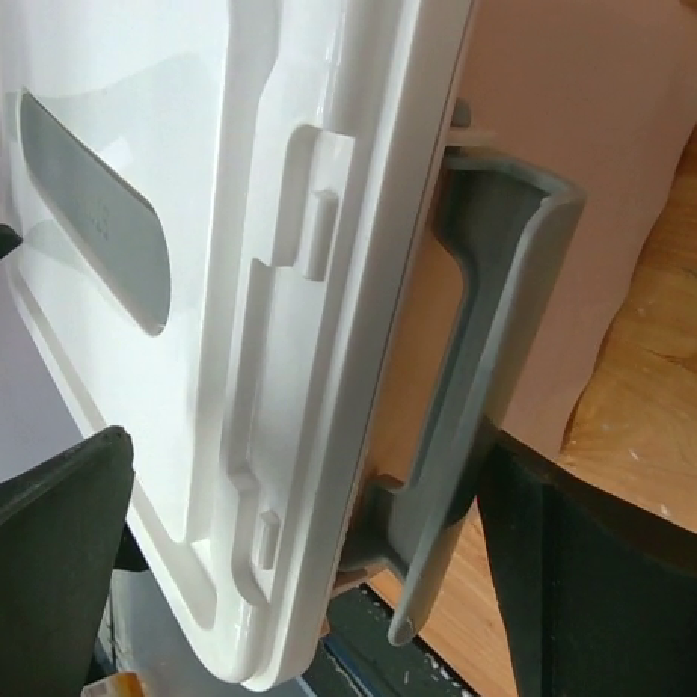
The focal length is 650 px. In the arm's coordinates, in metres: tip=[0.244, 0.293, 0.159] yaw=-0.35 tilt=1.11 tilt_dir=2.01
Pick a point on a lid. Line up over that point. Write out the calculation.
Lid: at (221, 139)
Going straight down, the gripper lands at: (641, 373)
Gap right in the picture ≈ 0.007 m, after correcting for the viewing angle (in raw pixels, the point is left of the landing spot)
Gap up in the picture ≈ 0.064 m
Picture right, in the arm's axes = (cos(yaw), sin(yaw)) = (cos(-0.35), sin(-0.35)) = (0.939, -0.343)
Picture up, in the arm's axes = (-sin(yaw), cos(yaw)) = (0.343, 0.939)
Move = gap right × picture right + gap up × picture up = 0.007 × (0.939, -0.343) + 0.064 × (0.343, 0.939) = (0.029, 0.058) m
Target = tip + move = (0.244, 0.293) + (0.029, 0.058) = (0.273, 0.351) m
Length of the move = √(0.029² + 0.058²) = 0.065 m
Lined up to begin with (within 0.02 m)? 0.065 ≥ 0.02, so no
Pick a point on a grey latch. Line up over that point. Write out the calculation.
Grey latch: at (510, 210)
Going straight down, the gripper lands at: (641, 373)
Gap right in the picture ≈ 0.051 m, after correcting for the viewing angle (in raw pixels, the point is left of the landing spot)
Gap up in the picture ≈ 0.050 m
Picture right, in the arm's axes = (cos(yaw), sin(yaw)) = (cos(-0.35), sin(-0.35)) = (0.939, -0.343)
Picture up, in the arm's axes = (-sin(yaw), cos(yaw)) = (0.343, 0.939)
Move = gap right × picture right + gap up × picture up = 0.051 × (0.939, -0.343) + 0.050 × (0.343, 0.939) = (0.065, 0.029) m
Target = tip + move = (0.244, 0.293) + (0.065, 0.029) = (0.309, 0.322) m
Length of the move = √(0.065² + 0.029²) = 0.071 m
Lined up to begin with (within 0.02 m)? 0.071 ≥ 0.02, so no
